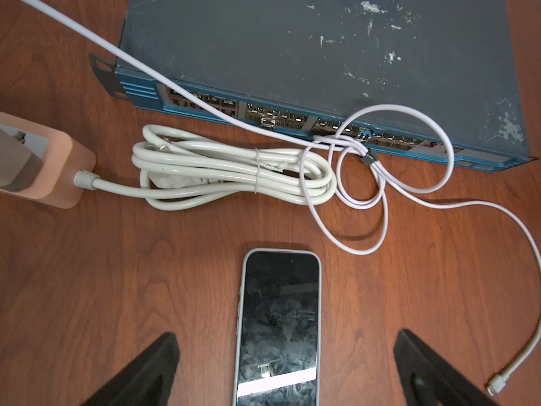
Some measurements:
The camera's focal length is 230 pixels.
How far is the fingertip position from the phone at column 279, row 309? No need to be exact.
About 11 centimetres.
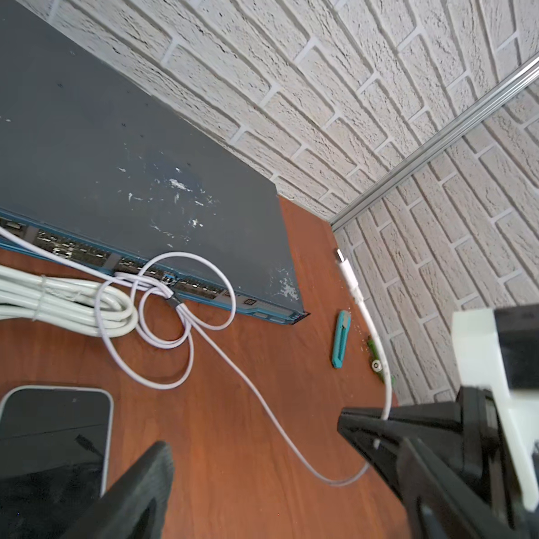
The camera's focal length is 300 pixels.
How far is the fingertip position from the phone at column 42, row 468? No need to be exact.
About 22 centimetres.
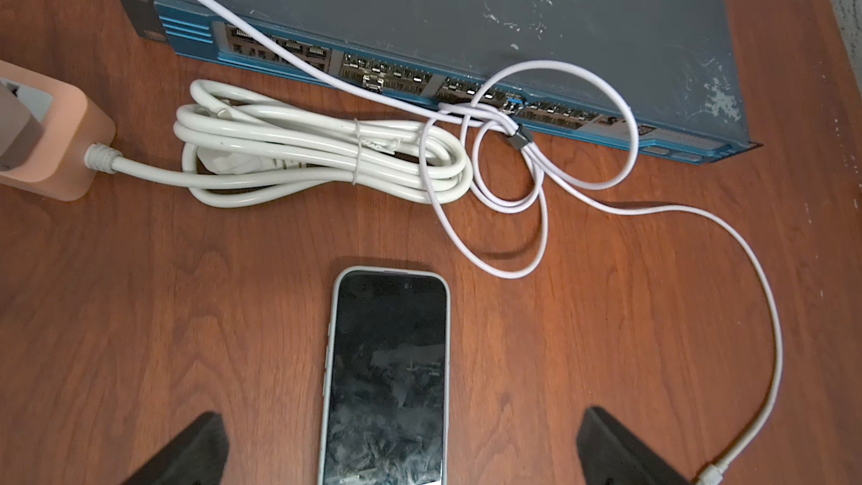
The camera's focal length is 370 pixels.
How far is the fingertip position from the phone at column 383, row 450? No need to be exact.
About 14 centimetres.
